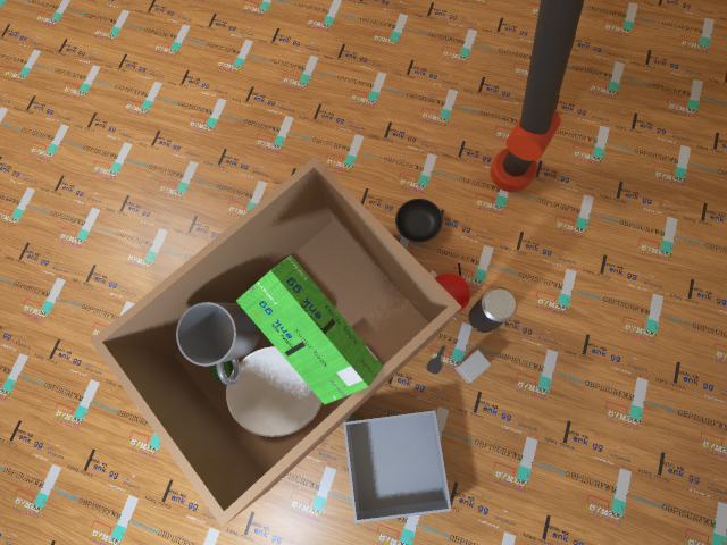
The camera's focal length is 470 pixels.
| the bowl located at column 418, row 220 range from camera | 873mm |
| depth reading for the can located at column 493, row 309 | 693mm |
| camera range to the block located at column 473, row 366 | 759mm |
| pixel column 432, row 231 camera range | 862mm |
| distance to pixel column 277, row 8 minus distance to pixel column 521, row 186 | 165mm |
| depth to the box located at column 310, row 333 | 571mm |
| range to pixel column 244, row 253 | 729mm |
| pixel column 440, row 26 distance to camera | 983mm |
